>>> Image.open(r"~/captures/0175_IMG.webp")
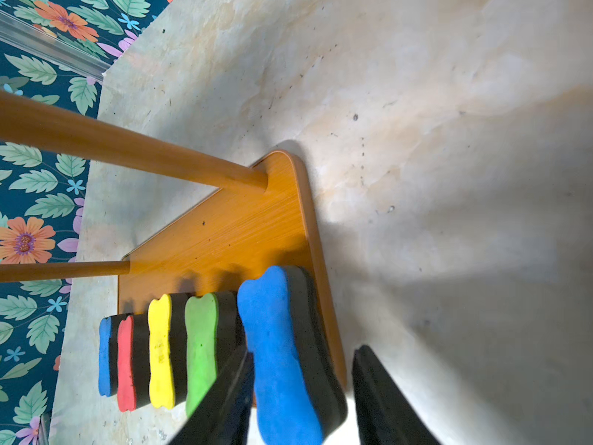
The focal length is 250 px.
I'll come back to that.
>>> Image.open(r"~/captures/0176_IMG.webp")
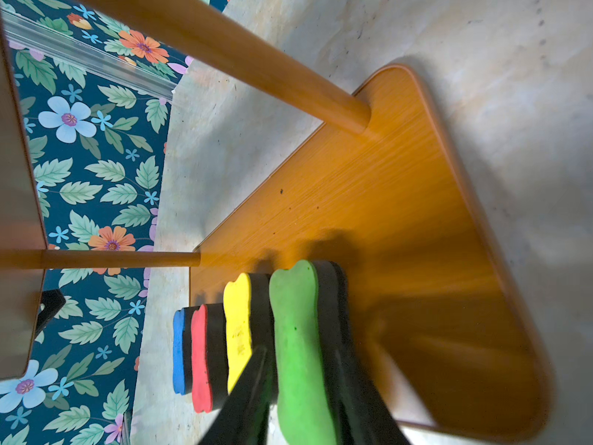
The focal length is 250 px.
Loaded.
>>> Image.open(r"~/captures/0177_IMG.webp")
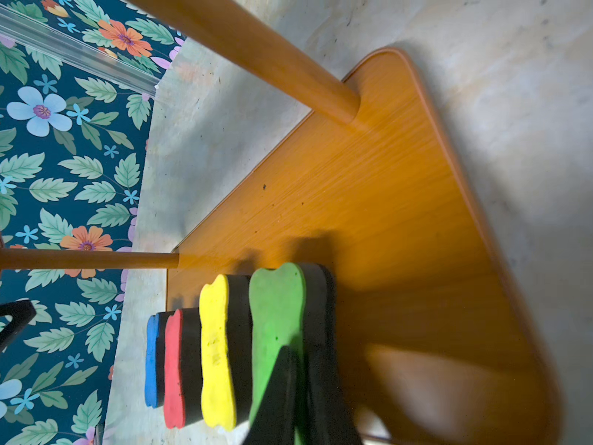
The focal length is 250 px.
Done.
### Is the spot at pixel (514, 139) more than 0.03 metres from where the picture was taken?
yes

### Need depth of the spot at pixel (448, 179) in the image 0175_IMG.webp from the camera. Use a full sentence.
In camera coordinates, the spot at pixel (448, 179) in the image 0175_IMG.webp has a depth of 0.104 metres.

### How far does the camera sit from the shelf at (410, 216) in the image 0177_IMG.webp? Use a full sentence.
The camera depth at the shelf at (410, 216) in the image 0177_IMG.webp is 0.090 metres.

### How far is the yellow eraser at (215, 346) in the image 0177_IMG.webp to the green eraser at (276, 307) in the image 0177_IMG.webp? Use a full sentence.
The yellow eraser at (215, 346) in the image 0177_IMG.webp and the green eraser at (276, 307) in the image 0177_IMG.webp are 0.060 metres apart.

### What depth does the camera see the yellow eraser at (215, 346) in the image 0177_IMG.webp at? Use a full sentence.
The distance from the camera to the yellow eraser at (215, 346) in the image 0177_IMG.webp is 0.137 metres.

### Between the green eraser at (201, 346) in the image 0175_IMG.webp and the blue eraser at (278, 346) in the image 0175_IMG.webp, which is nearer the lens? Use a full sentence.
Of the blue eraser at (278, 346) in the image 0175_IMG.webp and the green eraser at (201, 346) in the image 0175_IMG.webp, the shallower in depth is the blue eraser.

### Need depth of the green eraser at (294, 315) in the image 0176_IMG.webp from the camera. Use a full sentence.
Measured from the camera, the green eraser at (294, 315) in the image 0176_IMG.webp is 0.114 metres away.

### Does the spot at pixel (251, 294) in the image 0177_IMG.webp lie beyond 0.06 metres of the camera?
yes

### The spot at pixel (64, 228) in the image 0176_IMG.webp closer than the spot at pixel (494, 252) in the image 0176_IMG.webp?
no

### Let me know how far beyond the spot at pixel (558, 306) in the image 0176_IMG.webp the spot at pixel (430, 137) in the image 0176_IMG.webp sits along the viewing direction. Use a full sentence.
From the camera, the spot at pixel (430, 137) in the image 0176_IMG.webp is more distant than the spot at pixel (558, 306) in the image 0176_IMG.webp by 0.024 metres.

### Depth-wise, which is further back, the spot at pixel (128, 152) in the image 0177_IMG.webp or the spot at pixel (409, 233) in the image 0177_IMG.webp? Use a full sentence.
Of the two, the spot at pixel (128, 152) in the image 0177_IMG.webp and the spot at pixel (409, 233) in the image 0177_IMG.webp, the farther is the spot at pixel (128, 152) in the image 0177_IMG.webp.

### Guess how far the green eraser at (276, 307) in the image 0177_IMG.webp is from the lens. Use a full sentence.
In camera coordinates, the green eraser at (276, 307) in the image 0177_IMG.webp has a depth of 0.101 metres.

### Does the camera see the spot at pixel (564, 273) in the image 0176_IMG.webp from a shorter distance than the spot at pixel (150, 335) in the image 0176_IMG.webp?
yes

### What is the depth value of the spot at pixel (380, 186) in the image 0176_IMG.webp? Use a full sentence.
The distance between the lens and the spot at pixel (380, 186) in the image 0176_IMG.webp is 0.113 metres.

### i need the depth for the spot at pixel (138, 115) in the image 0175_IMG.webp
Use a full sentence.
The depth of the spot at pixel (138, 115) in the image 0175_IMG.webp is 0.353 metres.

